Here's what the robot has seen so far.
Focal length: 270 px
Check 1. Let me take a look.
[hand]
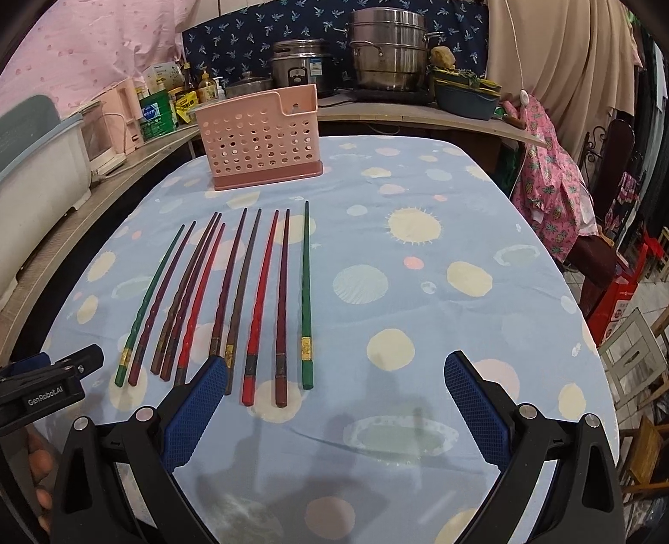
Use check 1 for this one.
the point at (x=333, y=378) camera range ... 0.178 meters
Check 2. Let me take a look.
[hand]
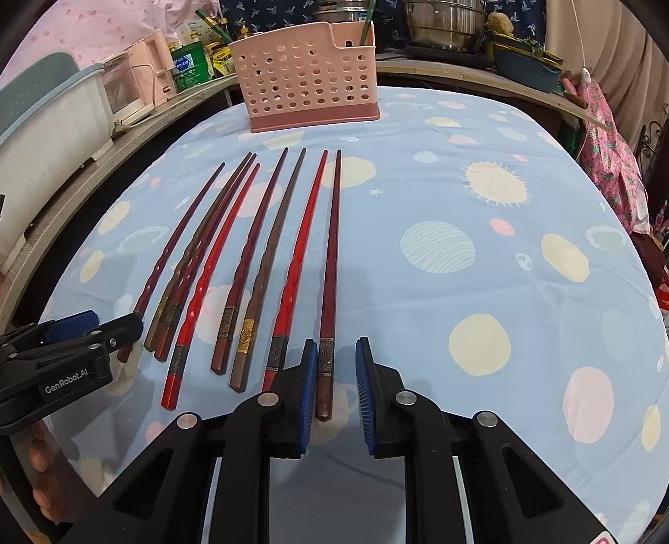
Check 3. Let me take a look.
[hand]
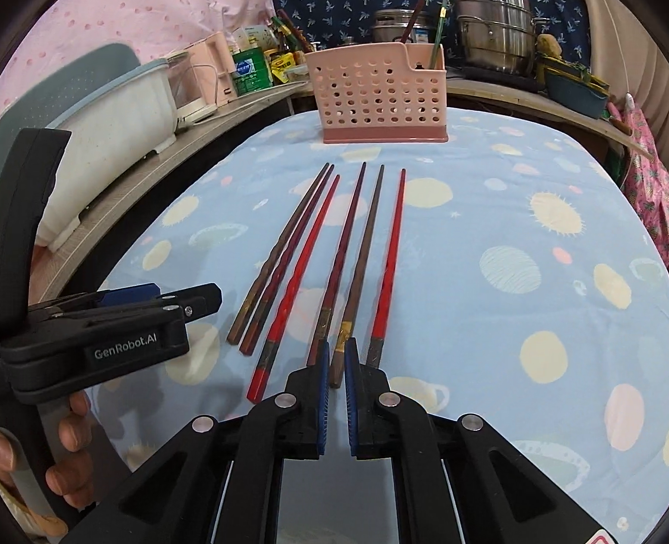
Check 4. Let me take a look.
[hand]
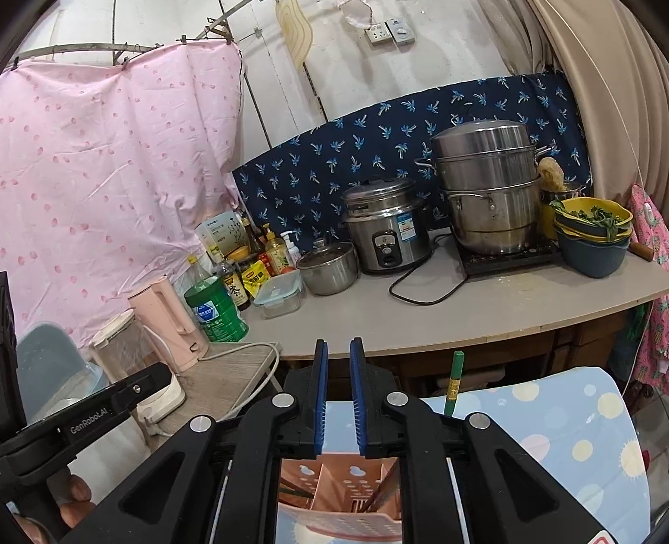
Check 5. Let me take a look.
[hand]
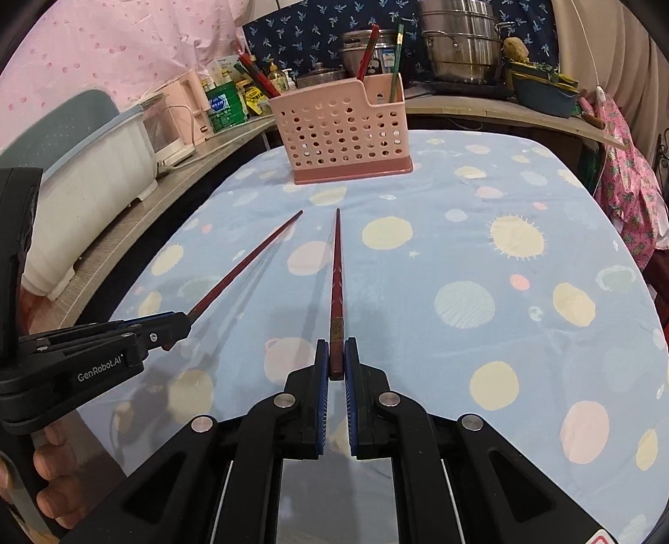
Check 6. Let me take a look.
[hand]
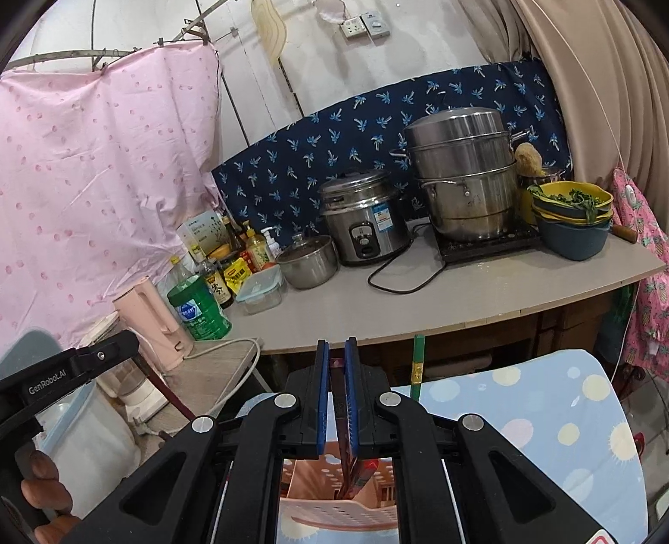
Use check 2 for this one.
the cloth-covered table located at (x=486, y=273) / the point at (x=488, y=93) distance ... 0.680 meters
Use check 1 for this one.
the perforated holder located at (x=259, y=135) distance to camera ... 0.350 meters
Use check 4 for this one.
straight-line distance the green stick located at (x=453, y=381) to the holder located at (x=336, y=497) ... 0.192 meters
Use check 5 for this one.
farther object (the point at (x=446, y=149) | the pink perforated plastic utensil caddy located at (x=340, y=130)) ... The point at (x=446, y=149)
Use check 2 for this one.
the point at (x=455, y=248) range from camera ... 0.161 meters
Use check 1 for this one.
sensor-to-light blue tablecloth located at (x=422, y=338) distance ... 0.194 meters
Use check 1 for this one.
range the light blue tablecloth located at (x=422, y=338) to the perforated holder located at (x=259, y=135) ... 0.349 meters
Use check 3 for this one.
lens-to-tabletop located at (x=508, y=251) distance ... 0.173 meters
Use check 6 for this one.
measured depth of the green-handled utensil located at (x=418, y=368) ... 0.182 meters
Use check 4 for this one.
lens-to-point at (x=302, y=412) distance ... 0.072 meters
